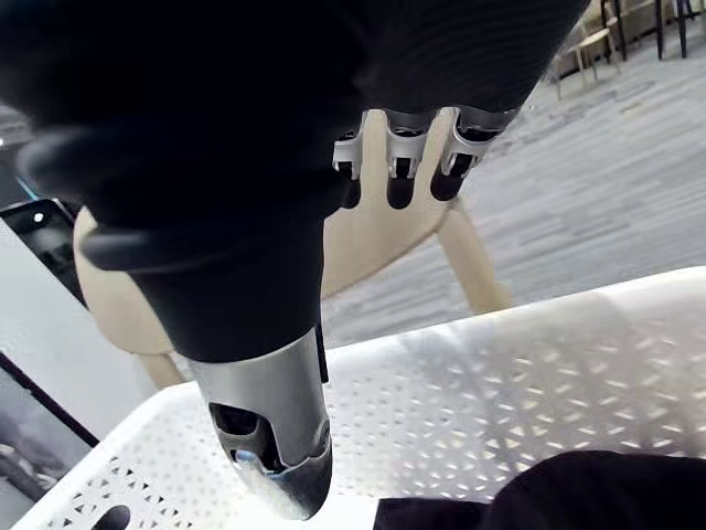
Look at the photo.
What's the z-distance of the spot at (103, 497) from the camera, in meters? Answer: About 0.214 meters
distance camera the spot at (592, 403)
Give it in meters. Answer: About 0.134 meters
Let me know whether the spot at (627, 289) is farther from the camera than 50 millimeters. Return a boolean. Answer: True
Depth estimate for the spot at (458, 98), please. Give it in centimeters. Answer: About 7.4 centimeters
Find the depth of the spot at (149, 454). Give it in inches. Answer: About 9.5 inches
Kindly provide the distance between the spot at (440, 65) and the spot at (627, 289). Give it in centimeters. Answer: About 11.4 centimeters
